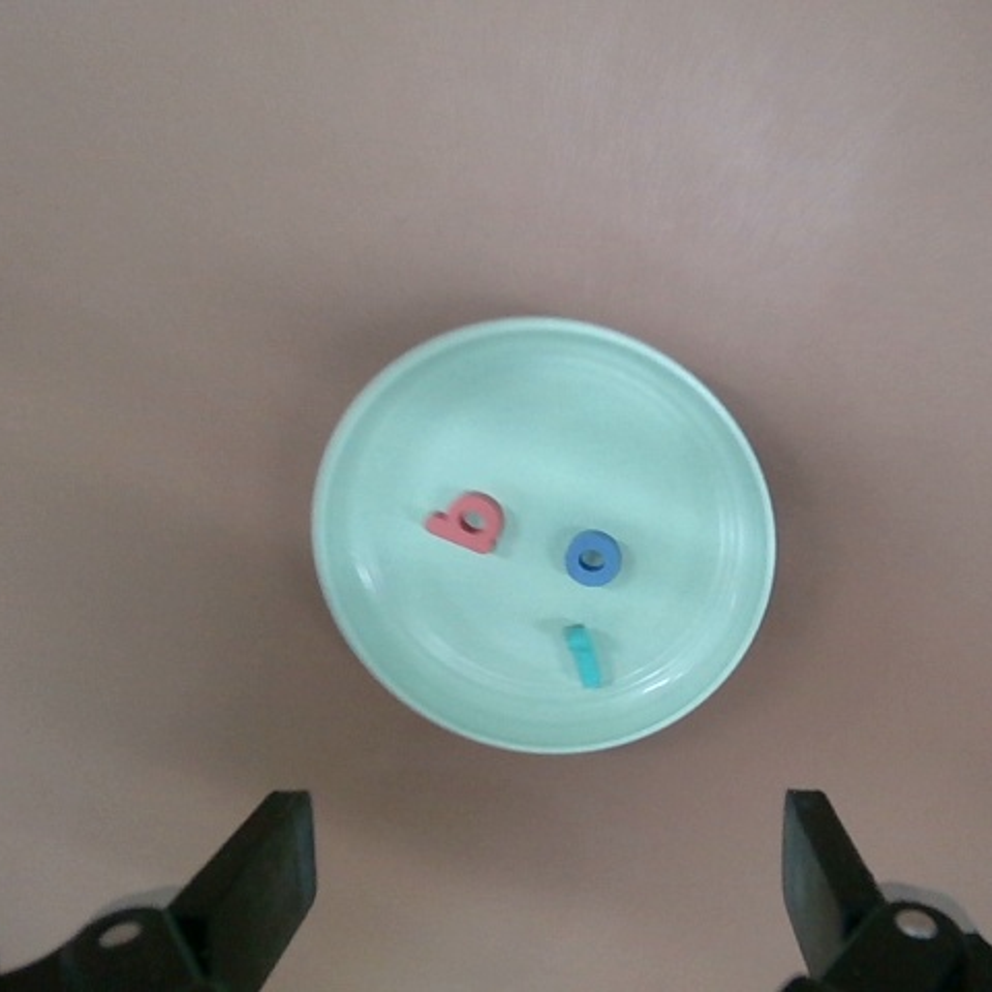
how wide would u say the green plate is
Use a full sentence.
To fit around the green plate, the fingers should spread 198 mm.

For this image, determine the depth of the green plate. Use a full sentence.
From the viewpoint of this photo, the green plate is 347 mm away.

